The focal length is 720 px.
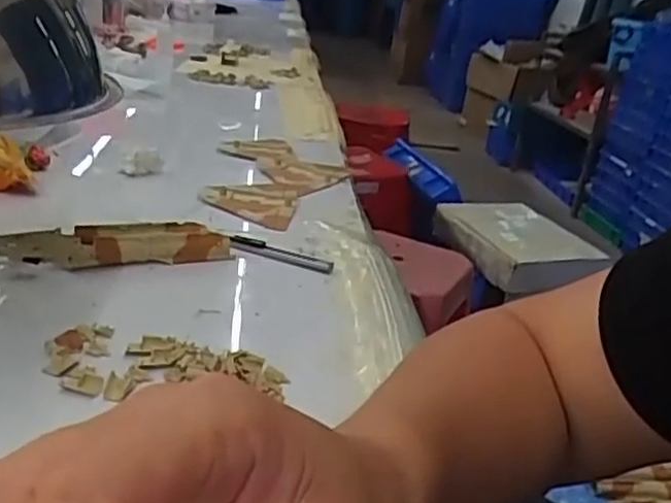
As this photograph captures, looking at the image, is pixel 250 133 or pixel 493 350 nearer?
pixel 493 350

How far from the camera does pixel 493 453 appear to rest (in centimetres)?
28.0

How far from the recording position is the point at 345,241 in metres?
0.596

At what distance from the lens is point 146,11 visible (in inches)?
88.20

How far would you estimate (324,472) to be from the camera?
6.00 inches

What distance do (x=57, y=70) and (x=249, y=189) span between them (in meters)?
0.324

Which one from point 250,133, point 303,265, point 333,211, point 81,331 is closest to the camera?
point 81,331

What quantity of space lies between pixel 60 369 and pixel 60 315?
76mm

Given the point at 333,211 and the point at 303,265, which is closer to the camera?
the point at 303,265

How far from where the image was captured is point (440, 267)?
4.972 ft

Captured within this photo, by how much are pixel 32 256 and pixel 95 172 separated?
23.3cm

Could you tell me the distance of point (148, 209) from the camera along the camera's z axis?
737 millimetres

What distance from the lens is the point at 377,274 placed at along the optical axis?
0.522 meters

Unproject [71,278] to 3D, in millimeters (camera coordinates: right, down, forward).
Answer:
(-187, 19, 492)

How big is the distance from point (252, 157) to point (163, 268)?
337 millimetres

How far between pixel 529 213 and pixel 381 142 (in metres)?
1.062

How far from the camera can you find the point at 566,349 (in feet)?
1.049

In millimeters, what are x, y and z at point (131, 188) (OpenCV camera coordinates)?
(-208, -65, 718)

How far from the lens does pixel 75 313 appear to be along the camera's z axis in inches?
17.44

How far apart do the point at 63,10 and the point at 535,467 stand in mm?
329

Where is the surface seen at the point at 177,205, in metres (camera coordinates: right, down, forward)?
(-0.167, -0.049, 0.749)

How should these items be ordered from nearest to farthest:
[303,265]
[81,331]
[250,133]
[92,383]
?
[92,383]
[81,331]
[303,265]
[250,133]

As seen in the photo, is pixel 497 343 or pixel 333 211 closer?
pixel 497 343
